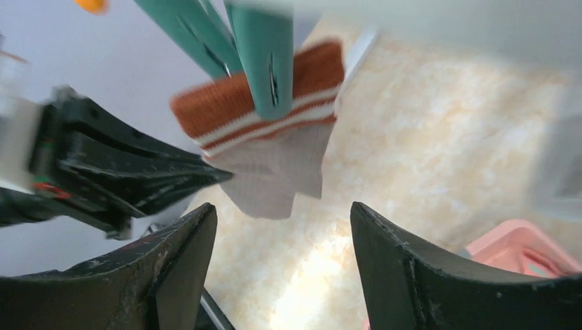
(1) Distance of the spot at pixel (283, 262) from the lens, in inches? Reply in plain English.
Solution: The z-distance from the camera to the spot at pixel (283, 262) is 19.5 inches.
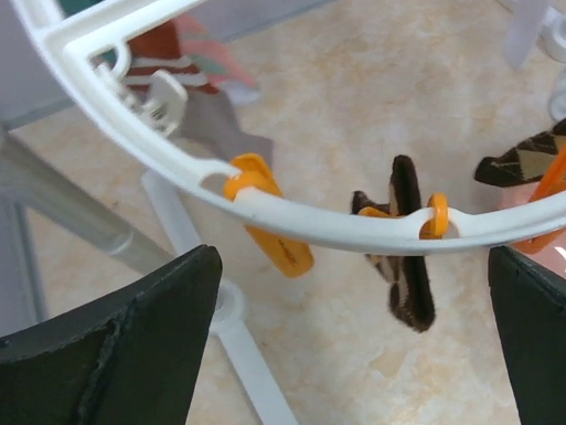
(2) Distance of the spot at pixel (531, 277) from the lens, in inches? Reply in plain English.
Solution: The z-distance from the camera to the spot at pixel (531, 277) is 4.2 inches.
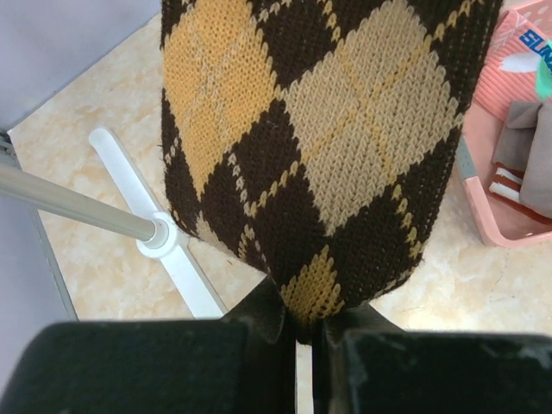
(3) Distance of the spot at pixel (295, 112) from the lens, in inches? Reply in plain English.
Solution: The z-distance from the camera to the spot at pixel (295, 112) is 3.2 inches.
